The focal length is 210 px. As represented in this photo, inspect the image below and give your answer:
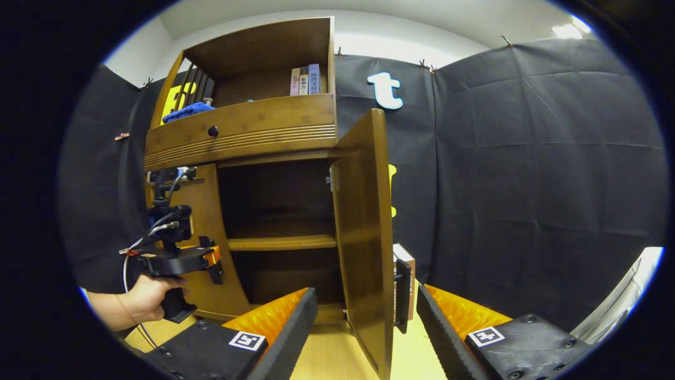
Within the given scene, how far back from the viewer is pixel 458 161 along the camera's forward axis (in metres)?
0.967

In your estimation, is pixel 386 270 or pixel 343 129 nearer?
pixel 386 270

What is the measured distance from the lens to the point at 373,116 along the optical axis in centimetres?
16.1

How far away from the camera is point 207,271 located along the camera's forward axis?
443 millimetres

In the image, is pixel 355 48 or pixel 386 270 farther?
pixel 355 48

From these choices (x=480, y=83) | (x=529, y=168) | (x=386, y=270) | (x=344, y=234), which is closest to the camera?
(x=386, y=270)

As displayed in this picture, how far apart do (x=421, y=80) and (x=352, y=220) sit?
127.9 centimetres

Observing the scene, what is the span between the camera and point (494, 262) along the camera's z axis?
0.725 metres

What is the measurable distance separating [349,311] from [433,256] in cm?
90.7

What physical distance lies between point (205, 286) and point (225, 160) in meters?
0.402

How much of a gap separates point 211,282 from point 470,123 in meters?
1.324

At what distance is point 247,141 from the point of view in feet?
1.414

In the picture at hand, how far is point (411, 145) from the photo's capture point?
3.548 feet

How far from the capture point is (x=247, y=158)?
1.443ft

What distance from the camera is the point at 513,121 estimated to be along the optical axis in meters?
0.631

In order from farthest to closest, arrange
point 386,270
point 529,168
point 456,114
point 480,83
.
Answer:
point 456,114
point 480,83
point 529,168
point 386,270

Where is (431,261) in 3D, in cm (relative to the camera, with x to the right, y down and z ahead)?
(58.4, 51.5, 113.8)

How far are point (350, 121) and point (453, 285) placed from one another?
3.979 feet

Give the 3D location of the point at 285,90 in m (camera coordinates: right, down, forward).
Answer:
(-0.244, -0.504, 0.810)

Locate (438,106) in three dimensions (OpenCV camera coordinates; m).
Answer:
(0.607, -0.596, 1.078)

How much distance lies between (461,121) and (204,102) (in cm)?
127.1

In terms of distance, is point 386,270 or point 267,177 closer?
point 386,270

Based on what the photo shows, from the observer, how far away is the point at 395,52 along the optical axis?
1.068 meters
